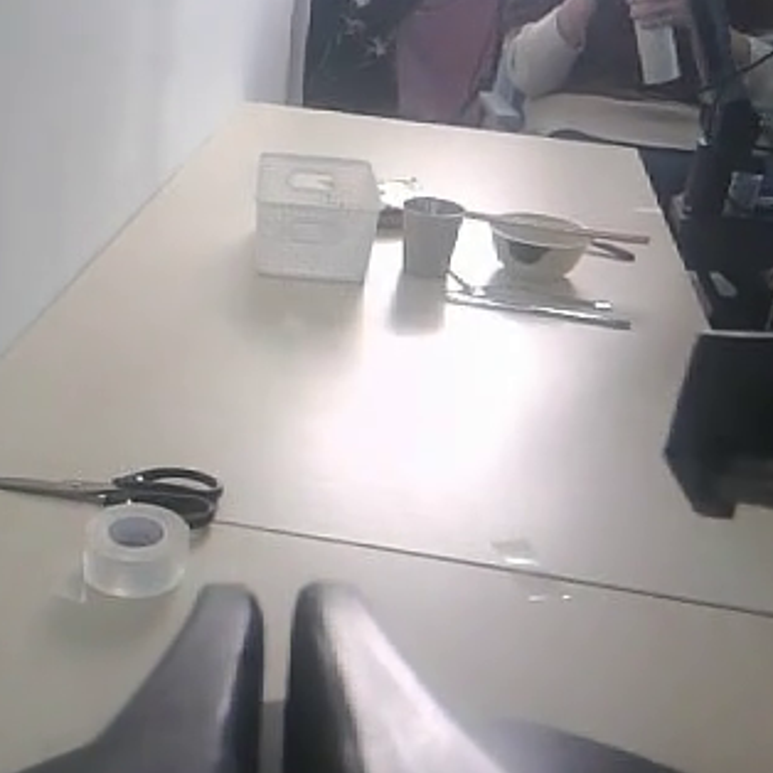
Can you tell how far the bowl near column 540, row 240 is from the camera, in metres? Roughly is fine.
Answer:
Approx. 1.31 metres
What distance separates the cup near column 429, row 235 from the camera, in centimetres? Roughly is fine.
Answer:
Approx. 129 centimetres
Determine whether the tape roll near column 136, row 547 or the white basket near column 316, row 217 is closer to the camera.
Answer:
The tape roll
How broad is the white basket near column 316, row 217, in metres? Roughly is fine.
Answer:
Approx. 0.12 metres
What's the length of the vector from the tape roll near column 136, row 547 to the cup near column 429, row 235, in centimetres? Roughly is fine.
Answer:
Approx. 63 centimetres
